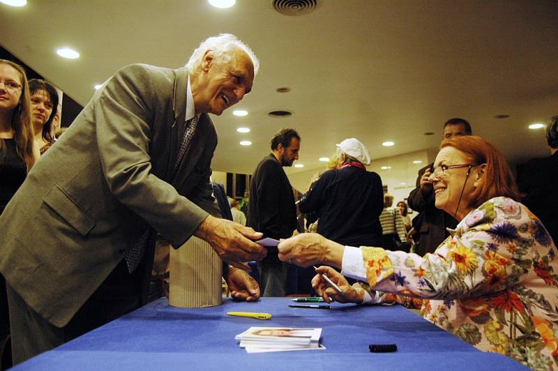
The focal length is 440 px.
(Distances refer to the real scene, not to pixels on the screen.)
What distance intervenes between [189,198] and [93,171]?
1.77 ft

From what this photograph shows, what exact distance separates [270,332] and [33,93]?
230 cm

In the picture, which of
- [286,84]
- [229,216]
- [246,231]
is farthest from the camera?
[286,84]

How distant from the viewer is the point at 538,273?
1262mm

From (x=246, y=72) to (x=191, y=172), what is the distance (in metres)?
0.46

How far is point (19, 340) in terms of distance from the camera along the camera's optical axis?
1323 millimetres

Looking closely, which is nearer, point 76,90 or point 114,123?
point 114,123

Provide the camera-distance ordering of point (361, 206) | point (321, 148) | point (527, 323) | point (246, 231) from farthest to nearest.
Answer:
point (321, 148) > point (361, 206) > point (246, 231) > point (527, 323)

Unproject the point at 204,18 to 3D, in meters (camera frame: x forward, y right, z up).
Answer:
(4.04, -0.68, 1.52)

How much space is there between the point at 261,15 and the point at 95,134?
2880mm

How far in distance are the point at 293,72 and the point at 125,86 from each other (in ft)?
13.2

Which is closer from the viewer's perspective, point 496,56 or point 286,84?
point 496,56

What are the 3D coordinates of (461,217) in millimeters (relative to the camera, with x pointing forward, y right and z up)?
(1630, 670, -119)

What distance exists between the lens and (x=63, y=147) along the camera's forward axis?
1.43 metres

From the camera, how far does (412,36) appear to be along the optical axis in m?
4.34

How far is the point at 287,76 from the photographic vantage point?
5.46 metres

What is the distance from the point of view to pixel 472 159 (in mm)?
1560

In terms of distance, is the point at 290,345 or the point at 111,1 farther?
the point at 111,1

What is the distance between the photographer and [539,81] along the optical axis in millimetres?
5660

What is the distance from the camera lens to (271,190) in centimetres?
343

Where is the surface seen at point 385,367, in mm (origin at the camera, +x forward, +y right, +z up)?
(771, 185, -316)

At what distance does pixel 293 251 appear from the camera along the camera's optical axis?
141cm

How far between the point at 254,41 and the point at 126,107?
325cm
